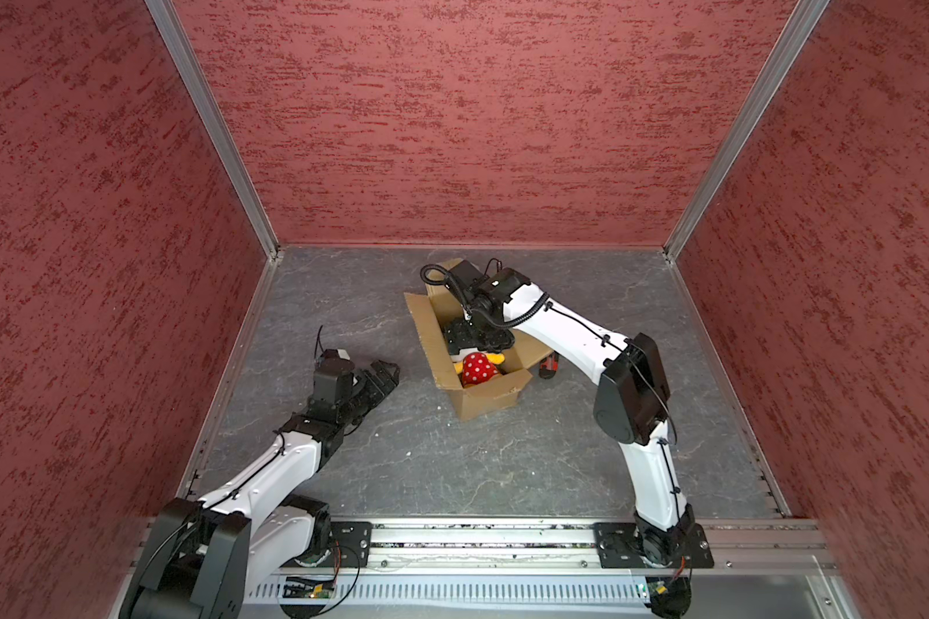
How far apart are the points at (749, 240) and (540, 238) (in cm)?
50.8
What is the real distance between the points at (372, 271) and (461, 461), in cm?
57.2
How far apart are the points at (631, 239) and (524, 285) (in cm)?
75.0
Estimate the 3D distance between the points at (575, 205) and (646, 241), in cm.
27.6
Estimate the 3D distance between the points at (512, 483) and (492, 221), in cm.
68.3
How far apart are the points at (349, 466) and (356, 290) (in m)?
0.460
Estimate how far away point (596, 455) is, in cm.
86.5
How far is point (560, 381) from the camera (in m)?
0.971
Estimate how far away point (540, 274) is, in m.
1.181
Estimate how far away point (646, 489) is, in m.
0.621
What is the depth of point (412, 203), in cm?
113.6
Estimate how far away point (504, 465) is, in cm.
85.0
